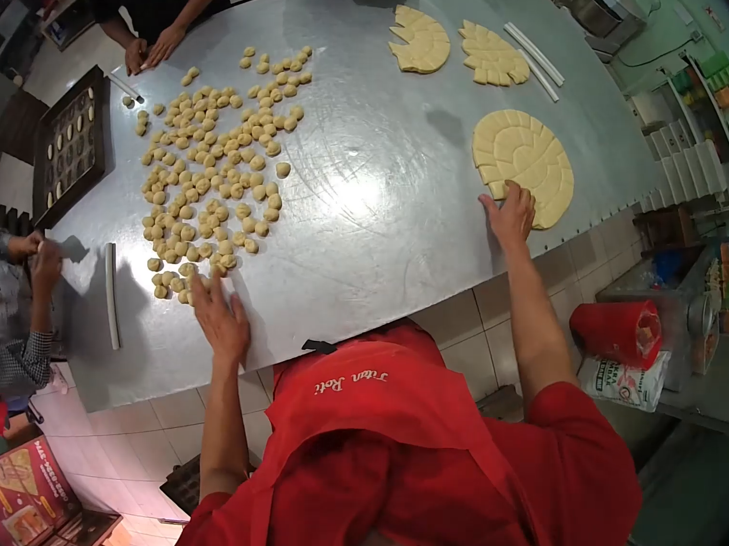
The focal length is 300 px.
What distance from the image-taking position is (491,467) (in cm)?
17.5

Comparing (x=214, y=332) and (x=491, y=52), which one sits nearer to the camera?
(x=214, y=332)

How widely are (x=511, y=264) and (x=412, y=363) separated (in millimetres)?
310

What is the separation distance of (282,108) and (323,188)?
9.46 inches

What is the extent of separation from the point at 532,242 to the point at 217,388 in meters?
0.743

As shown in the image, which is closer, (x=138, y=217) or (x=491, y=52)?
(x=138, y=217)

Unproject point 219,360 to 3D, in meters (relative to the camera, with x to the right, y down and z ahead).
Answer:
(-0.270, 0.166, 0.488)

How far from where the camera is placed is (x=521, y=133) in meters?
0.630

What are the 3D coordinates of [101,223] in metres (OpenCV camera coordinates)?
(-0.703, -0.130, 0.549)

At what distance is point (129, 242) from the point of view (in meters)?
0.550

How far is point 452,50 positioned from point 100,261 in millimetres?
1124

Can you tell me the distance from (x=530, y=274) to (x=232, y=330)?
562 millimetres

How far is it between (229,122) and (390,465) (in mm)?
725

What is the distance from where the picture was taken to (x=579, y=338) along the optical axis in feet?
4.857

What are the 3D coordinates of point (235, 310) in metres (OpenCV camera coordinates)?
(-0.254, 0.075, 0.541)

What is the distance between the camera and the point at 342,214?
0.604m

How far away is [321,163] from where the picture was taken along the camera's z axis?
0.605 metres

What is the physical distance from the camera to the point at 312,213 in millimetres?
595

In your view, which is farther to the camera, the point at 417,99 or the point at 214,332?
the point at 417,99

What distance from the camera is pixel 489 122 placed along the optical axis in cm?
63.3

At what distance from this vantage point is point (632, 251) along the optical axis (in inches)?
57.27
